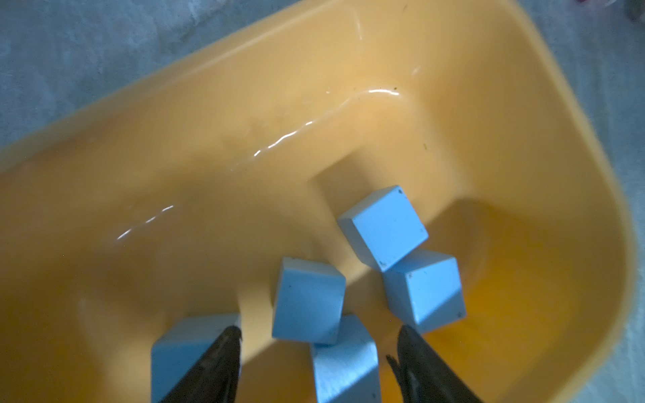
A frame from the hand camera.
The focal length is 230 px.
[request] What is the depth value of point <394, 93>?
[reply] Approximately 147 millimetres
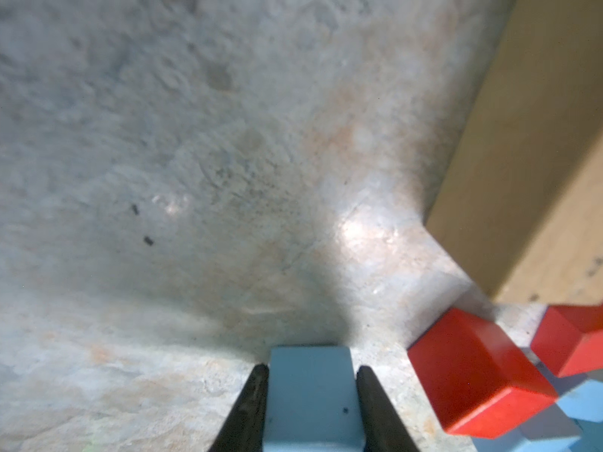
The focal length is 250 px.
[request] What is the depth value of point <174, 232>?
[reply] Approximately 71 millimetres
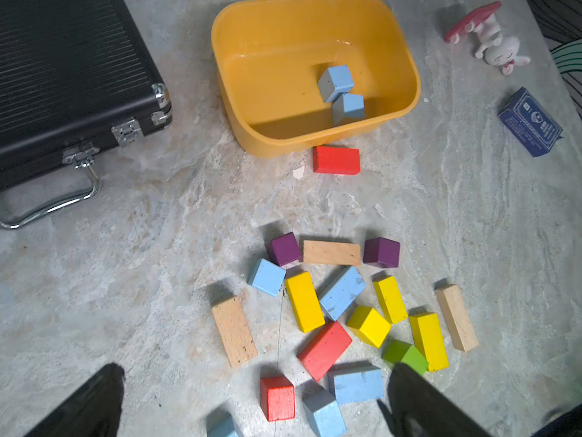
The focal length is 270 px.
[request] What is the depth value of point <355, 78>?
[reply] Approximately 412 millimetres
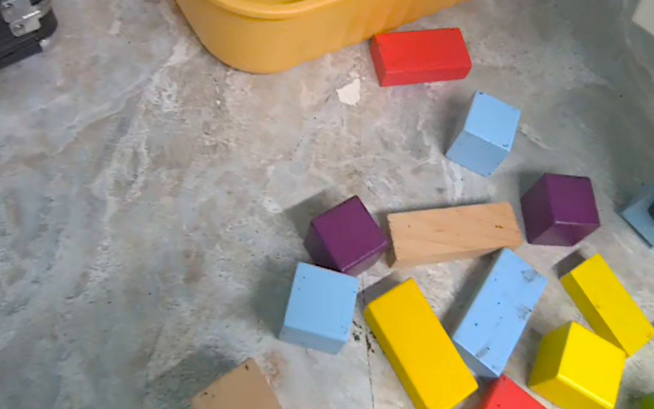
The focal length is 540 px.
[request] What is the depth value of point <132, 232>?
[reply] Approximately 278 millimetres
